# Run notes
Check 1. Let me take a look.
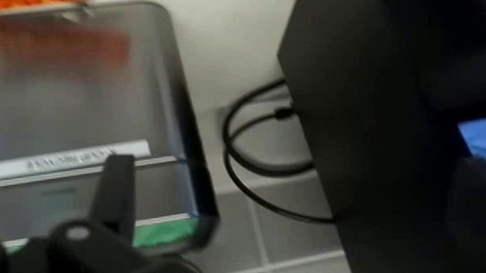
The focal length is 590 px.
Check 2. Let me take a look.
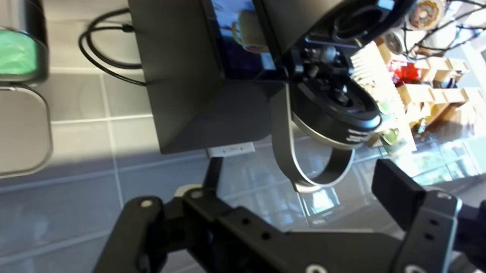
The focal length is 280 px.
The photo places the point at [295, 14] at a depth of 28.7 centimeters.
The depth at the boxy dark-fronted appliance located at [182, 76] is 33.3 centimeters.
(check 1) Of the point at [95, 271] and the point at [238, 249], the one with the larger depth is the point at [238, 249].
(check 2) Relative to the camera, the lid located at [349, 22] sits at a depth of 28.9 centimeters.
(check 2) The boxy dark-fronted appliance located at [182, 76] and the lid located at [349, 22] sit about 19.4 centimeters from each other.
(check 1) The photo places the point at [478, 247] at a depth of 15.3 centimeters.
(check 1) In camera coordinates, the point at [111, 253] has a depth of 10.8 centimeters.
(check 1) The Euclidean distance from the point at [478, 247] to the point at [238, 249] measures 57.5 centimeters.
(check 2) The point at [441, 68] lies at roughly 101.3 centimeters from the camera.
